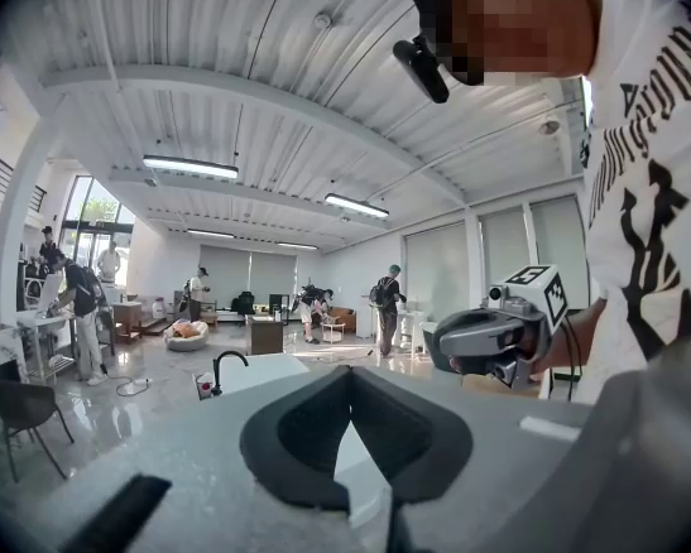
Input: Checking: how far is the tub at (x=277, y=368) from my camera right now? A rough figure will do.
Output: approximately 1.56 m
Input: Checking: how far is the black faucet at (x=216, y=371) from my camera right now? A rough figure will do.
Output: approximately 0.98 m
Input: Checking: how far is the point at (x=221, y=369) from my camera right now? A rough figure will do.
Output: approximately 1.35 m
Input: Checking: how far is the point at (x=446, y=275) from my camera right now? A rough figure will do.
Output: approximately 3.55 m
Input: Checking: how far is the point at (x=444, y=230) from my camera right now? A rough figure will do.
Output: approximately 3.64 m
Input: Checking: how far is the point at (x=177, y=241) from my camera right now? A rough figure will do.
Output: approximately 4.43 m
